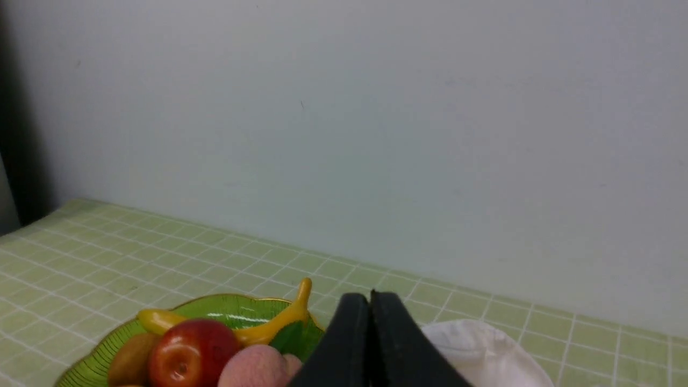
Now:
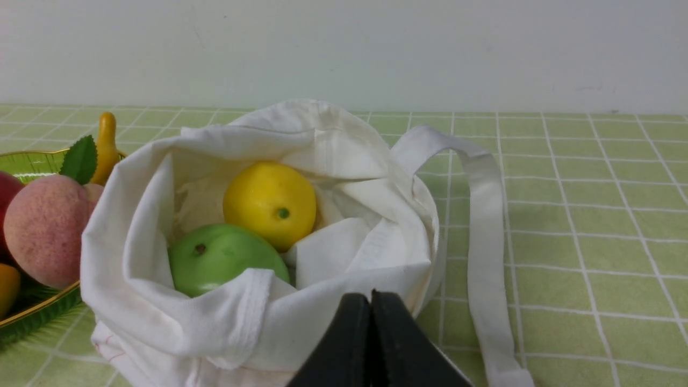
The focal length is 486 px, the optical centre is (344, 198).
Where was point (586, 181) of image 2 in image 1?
out of view
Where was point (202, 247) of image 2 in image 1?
out of view
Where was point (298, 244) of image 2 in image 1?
out of view
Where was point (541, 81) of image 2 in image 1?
out of view
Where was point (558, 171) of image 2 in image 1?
out of view
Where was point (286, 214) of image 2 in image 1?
out of view
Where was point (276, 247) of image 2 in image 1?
out of view
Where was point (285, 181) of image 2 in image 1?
out of view
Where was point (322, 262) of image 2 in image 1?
out of view
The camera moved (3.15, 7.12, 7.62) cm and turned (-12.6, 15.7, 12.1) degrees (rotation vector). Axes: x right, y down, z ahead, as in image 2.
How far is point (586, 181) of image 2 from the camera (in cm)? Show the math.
Same point in image 1: out of view, so can't triangulate
Depth ≈ 44.6 cm
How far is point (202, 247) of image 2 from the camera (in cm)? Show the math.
Same point in image 1: out of view, so can't triangulate
Depth ≈ 27.3 cm
